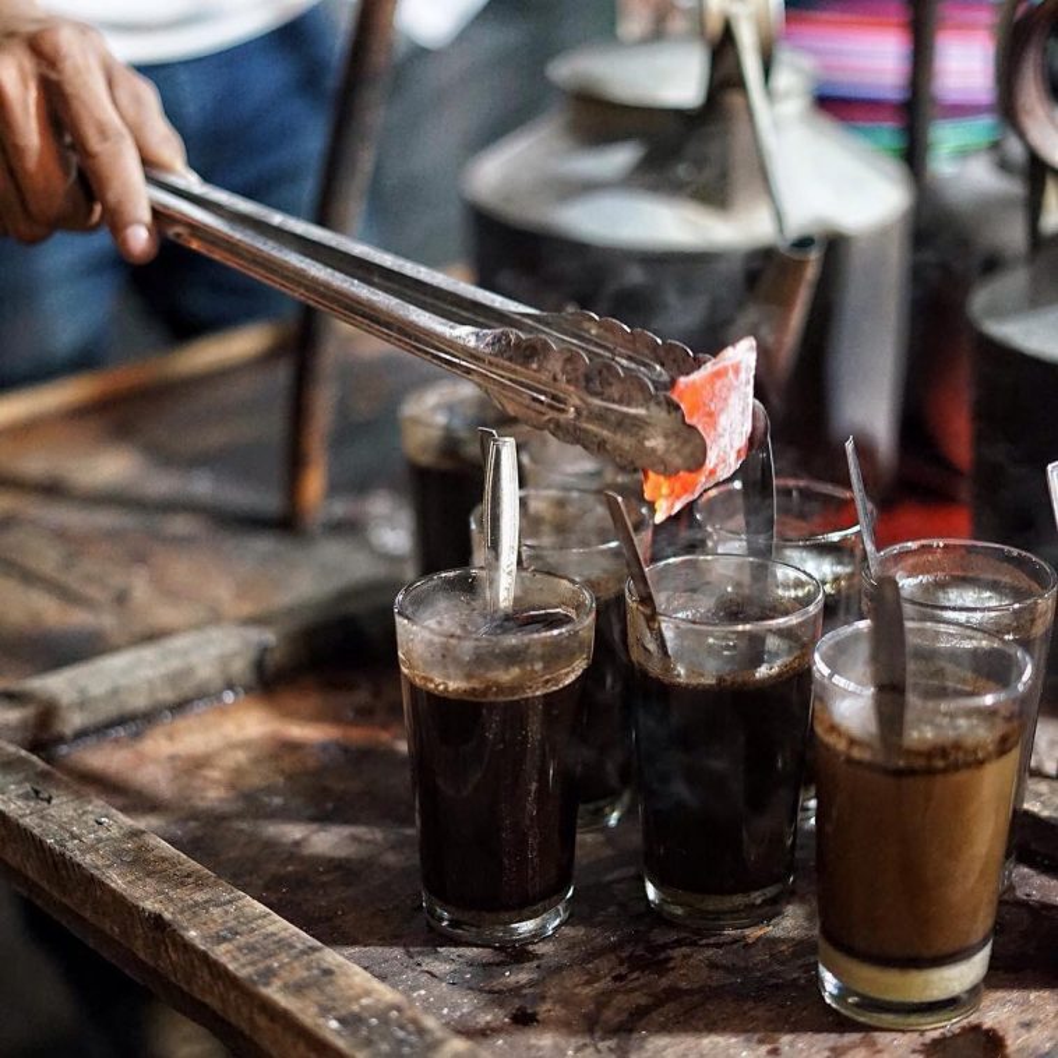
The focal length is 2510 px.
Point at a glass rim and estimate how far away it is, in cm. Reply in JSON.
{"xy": [927, 627], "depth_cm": 82.1}
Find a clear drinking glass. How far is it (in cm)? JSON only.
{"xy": [913, 820], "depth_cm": 79.0}
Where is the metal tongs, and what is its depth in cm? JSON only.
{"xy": [458, 327], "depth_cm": 86.5}
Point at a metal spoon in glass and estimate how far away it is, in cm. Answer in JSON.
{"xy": [505, 543], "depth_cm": 86.3}
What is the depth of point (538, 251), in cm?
127.1
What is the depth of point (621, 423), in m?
0.812
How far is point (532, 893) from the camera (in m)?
0.876
